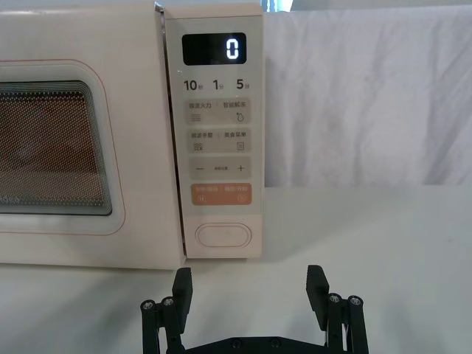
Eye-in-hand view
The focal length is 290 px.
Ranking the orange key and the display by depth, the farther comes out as the orange key.
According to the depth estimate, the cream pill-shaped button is 0.297 metres from the camera.
